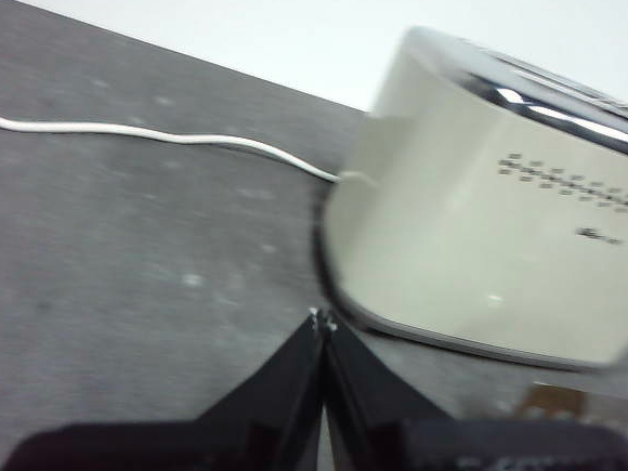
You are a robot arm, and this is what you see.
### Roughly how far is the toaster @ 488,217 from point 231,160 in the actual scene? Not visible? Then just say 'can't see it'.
0.28 m

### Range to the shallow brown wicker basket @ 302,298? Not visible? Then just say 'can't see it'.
can't see it

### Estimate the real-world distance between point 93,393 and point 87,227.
0.13 m

